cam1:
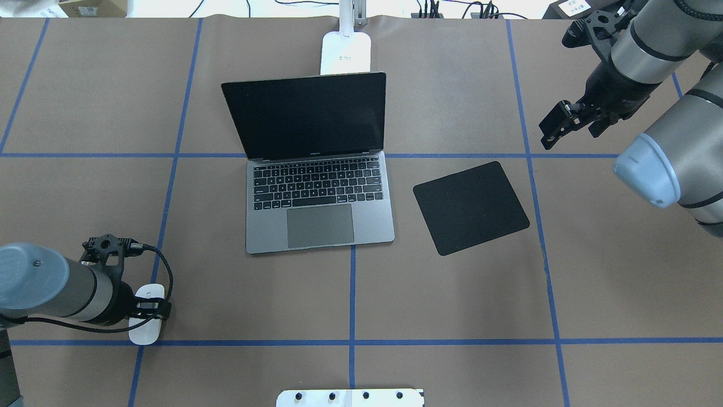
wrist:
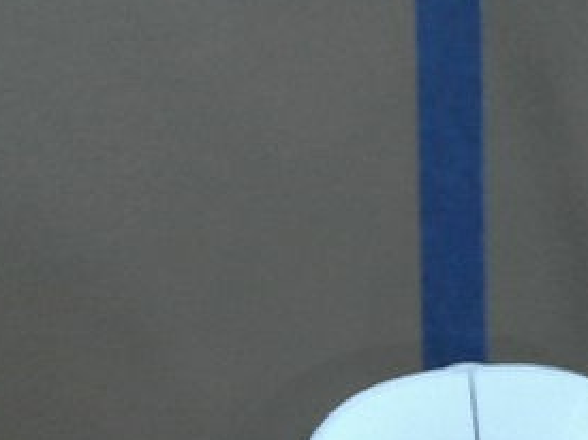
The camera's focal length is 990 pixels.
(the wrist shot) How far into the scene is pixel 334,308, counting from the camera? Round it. 16cm.
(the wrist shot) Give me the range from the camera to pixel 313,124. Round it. 16cm.
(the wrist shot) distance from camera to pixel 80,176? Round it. 16cm.
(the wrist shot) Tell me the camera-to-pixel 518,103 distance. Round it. 15cm.
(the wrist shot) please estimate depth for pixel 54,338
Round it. 17cm.
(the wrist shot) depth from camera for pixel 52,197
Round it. 16cm.
